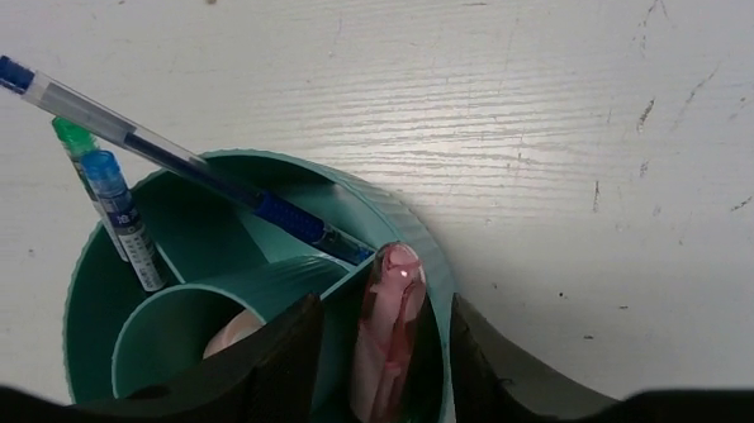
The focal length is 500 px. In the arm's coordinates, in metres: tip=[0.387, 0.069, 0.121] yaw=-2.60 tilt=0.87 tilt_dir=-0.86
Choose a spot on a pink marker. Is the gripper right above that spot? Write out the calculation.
Pink marker: at (396, 289)
Where the gripper would land: (392, 299)
Offset right in the picture ≈ 0.001 m
Offset up in the picture ≈ 0.003 m
Picture right, in the arm's axes = (cos(yaw), sin(yaw)) = (cos(-2.60), sin(-2.60)) = (-0.857, -0.516)
Picture up, in the arm's axes = (-sin(yaw), cos(yaw)) = (0.516, -0.857)
Move = offset right × picture right + offset up × picture up = 0.001 × (-0.857, -0.516) + 0.003 × (0.516, -0.857) = (0.001, -0.003) m
Target = tip + move = (0.387, 0.069) + (0.001, -0.003) = (0.388, 0.066) m
Length of the move = √(0.001² + (-0.003)²) = 0.003 m
Lined up (within 0.02 m)? 0.003 < 0.02, so yes
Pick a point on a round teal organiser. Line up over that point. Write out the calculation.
Round teal organiser: at (223, 255)
Where the gripper would land: (392, 299)
Offset right in the picture ≈ -0.084 m
Offset up in the picture ≈ 0.011 m
Picture right, in the arm's axes = (cos(yaw), sin(yaw)) = (cos(-2.60), sin(-2.60)) = (-0.857, -0.516)
Picture up, in the arm's axes = (-sin(yaw), cos(yaw)) = (0.516, -0.857)
Move = offset right × picture right + offset up × picture up = -0.084 × (-0.857, -0.516) + 0.011 × (0.516, -0.857) = (0.078, 0.034) m
Target = tip + move = (0.387, 0.069) + (0.078, 0.034) = (0.465, 0.103) m
Length of the move = √(0.078² + 0.034²) = 0.085 m
Lined up before the move (within 0.02 m)? 0.085 ≥ 0.02, so no
